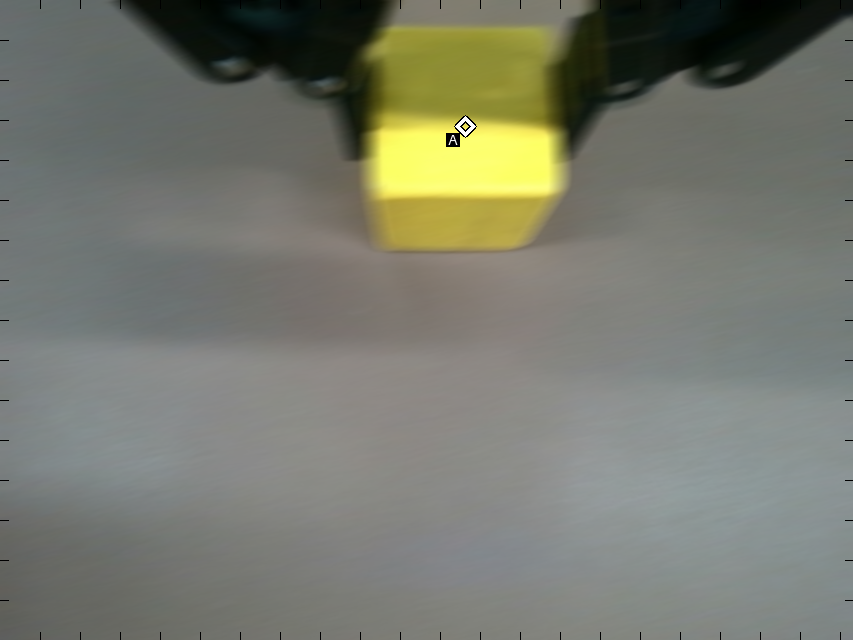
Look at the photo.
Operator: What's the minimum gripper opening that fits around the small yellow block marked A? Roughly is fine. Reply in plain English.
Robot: The small yellow block marked A is roughly 5 cm across.
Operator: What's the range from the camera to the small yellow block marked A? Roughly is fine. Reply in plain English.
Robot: From the lens, the small yellow block marked A is about 13 cm away.
